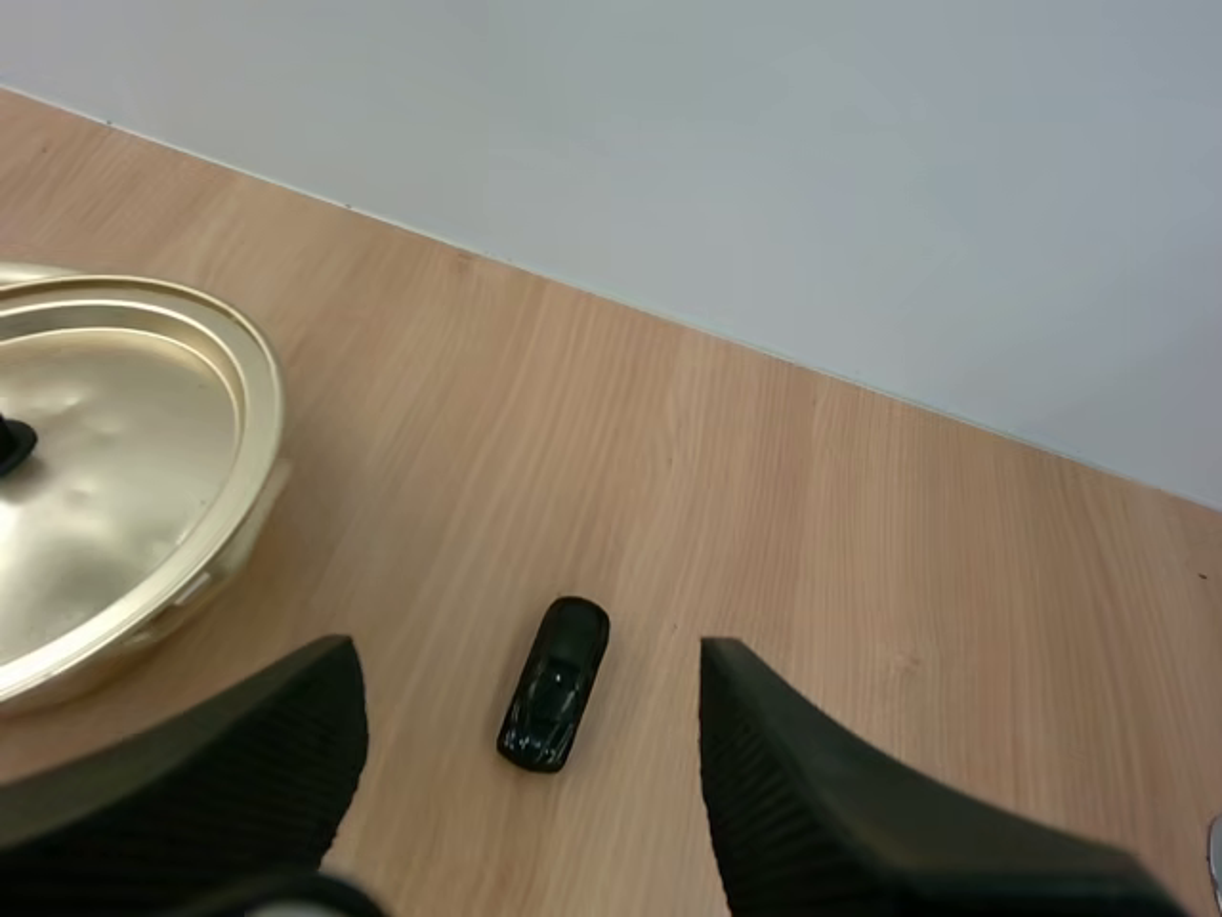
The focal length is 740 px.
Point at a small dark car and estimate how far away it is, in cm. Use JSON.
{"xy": [545, 711], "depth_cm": 27.5}
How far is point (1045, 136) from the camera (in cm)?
30.6
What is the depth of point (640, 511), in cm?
35.3
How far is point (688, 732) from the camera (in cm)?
30.0
